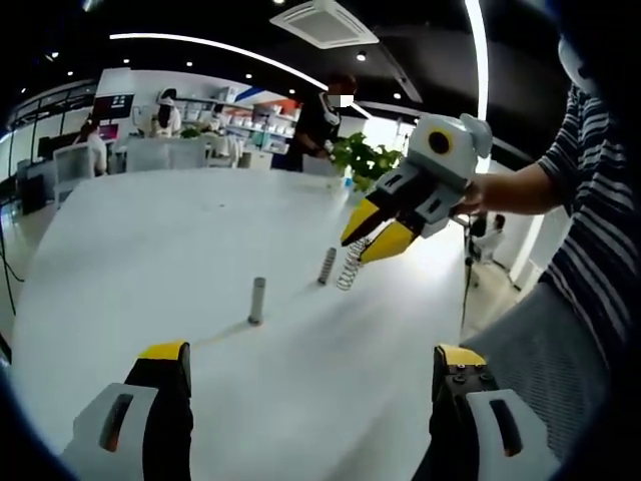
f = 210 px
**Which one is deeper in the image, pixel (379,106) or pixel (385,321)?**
pixel (379,106)

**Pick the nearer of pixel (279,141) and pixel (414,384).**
pixel (414,384)

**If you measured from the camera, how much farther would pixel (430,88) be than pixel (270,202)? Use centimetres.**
237

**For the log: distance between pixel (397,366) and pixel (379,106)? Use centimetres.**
598

